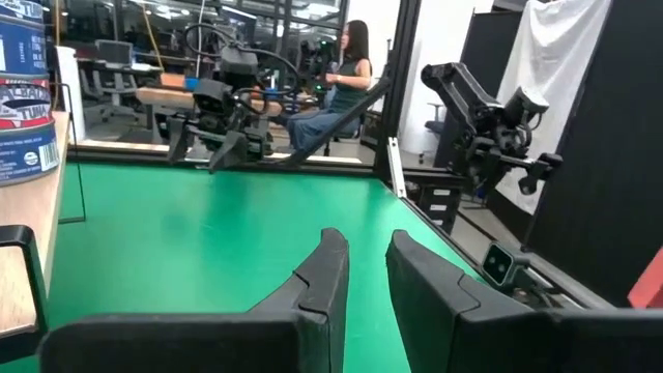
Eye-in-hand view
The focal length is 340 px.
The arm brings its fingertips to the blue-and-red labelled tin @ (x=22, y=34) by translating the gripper 7.9 inches left, 2.9 inches up and 5.0 inches forward.
